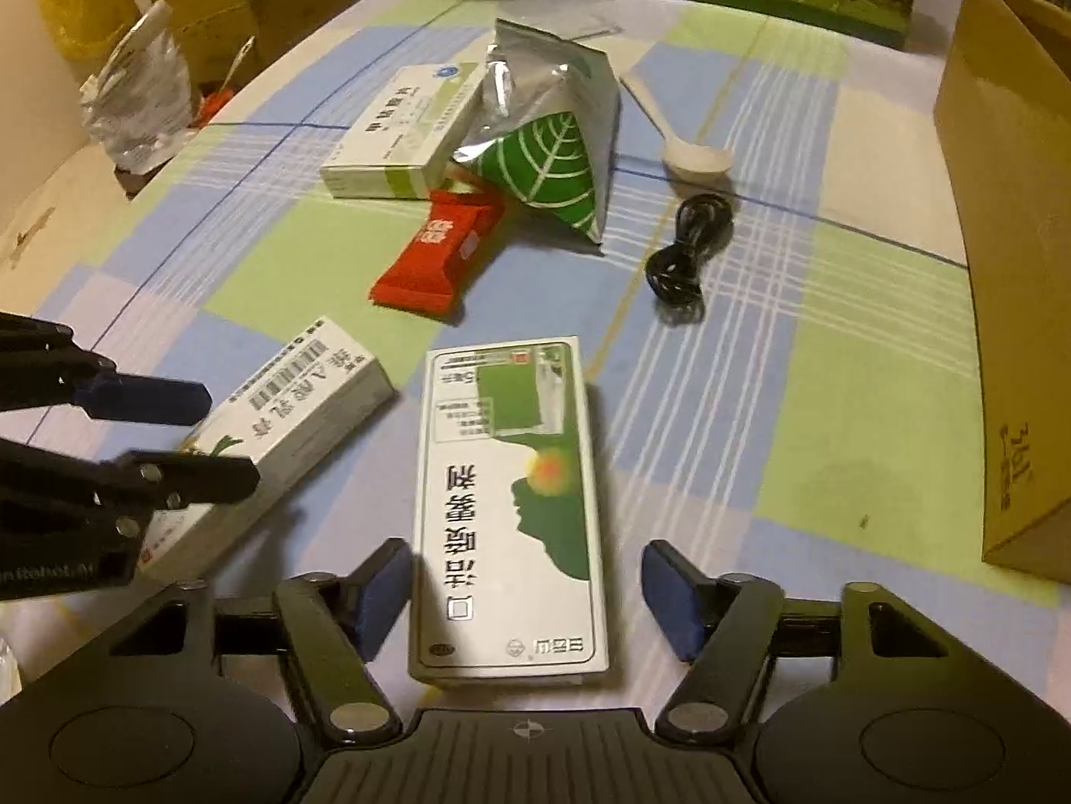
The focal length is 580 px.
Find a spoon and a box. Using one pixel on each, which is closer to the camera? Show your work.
Spoon: pixel (689, 159), depth ≈ 26.2 cm
Box: pixel (505, 546), depth ≈ 15.6 cm
Depths: 15.6 < 26.2
Closer to the camera: box
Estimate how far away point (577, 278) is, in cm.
24.7
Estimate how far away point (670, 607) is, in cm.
11.6
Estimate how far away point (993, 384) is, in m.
0.180
